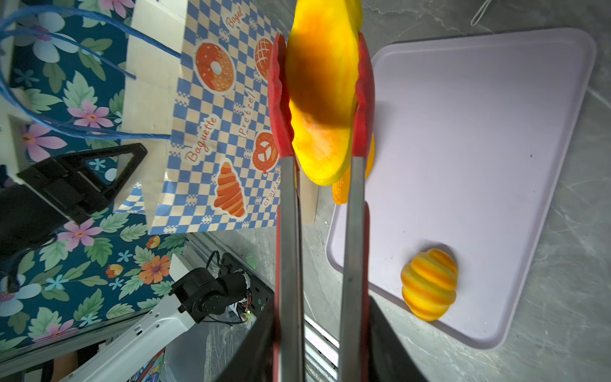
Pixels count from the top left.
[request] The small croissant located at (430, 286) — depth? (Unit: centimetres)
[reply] About 27 cm
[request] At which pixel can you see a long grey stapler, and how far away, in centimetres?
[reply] Not in the image
